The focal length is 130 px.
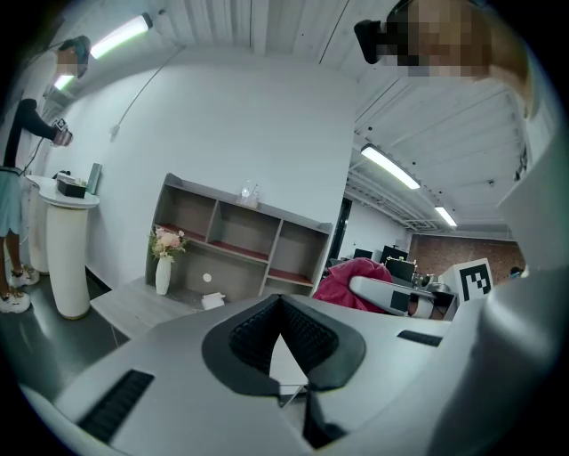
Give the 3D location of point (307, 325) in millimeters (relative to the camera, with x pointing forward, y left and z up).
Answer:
(73, -15, -62)

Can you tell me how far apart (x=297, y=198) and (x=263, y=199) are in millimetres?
195

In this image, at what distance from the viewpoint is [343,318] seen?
0.068 meters

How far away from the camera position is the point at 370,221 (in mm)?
3765

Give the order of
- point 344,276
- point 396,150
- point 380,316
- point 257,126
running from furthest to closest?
point 396,150 → point 257,126 → point 344,276 → point 380,316

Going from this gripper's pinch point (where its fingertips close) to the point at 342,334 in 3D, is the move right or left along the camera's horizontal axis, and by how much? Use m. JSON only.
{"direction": "right", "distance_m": 0.021}

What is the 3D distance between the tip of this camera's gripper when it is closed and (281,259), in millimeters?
654

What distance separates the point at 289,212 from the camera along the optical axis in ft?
2.473

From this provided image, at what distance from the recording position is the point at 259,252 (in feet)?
2.390

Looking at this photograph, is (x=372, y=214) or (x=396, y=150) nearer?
(x=396, y=150)

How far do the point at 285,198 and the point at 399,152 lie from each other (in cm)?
230.3

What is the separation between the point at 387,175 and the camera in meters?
2.276

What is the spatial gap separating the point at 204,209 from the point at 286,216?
456 millimetres

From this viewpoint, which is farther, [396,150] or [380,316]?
[396,150]

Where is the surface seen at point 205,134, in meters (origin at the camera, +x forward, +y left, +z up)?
(0.664, 0.484, 0.584)

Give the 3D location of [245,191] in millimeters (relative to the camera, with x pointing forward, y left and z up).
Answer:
(660, 194, 185)

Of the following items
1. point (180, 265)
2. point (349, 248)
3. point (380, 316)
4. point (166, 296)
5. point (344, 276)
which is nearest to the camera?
point (380, 316)

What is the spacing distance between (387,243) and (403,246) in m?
1.010

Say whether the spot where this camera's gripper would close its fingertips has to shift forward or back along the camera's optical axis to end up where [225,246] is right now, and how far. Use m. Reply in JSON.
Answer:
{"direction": "forward", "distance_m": 0.526}

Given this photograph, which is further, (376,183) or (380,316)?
(376,183)

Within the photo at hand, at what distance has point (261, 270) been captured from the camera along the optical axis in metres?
0.727

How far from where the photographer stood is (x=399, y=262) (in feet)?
6.239

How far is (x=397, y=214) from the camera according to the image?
3.690m

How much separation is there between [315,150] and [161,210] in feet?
3.141

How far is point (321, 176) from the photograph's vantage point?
791mm

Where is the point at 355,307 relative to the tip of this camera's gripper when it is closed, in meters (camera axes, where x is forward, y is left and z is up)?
(0.031, -0.081, -0.046)

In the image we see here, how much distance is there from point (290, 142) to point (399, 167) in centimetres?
171.6
